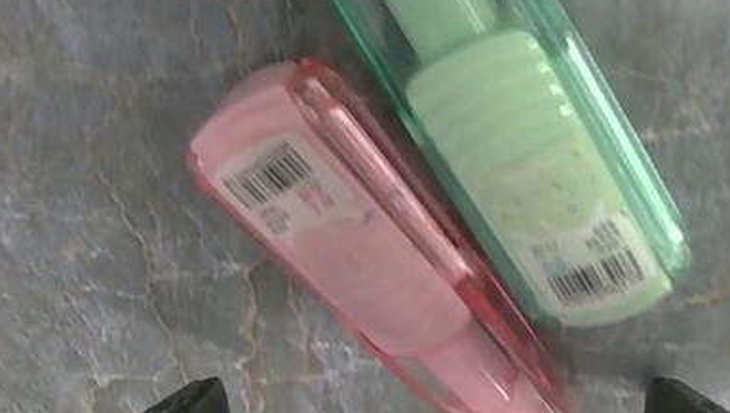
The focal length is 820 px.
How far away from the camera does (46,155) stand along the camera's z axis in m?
0.143

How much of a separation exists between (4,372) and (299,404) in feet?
0.213

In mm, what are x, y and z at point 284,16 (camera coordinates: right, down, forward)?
(-11, -26, 119)

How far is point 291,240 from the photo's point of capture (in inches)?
4.99

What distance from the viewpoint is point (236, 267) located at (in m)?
0.150

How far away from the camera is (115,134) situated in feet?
0.451

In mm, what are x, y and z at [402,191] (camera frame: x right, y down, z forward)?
(6, -2, 121)

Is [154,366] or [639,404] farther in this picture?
[154,366]

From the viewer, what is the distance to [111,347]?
170 mm

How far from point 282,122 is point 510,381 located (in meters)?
0.059

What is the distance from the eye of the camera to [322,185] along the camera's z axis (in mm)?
119

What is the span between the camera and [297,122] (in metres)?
0.114

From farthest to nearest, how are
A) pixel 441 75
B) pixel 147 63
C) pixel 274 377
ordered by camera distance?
pixel 274 377, pixel 147 63, pixel 441 75

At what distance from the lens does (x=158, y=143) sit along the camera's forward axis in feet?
0.450

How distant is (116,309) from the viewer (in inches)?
6.40

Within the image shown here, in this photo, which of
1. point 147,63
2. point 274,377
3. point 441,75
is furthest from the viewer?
point 274,377

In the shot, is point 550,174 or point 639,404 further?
point 639,404

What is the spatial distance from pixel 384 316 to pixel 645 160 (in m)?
0.047

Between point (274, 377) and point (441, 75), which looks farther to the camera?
point (274, 377)

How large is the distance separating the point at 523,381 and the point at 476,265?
0.95 inches

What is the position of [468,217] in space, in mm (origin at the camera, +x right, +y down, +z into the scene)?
(15, 2, 118)

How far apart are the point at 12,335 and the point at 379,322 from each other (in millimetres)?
85

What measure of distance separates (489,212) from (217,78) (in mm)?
46
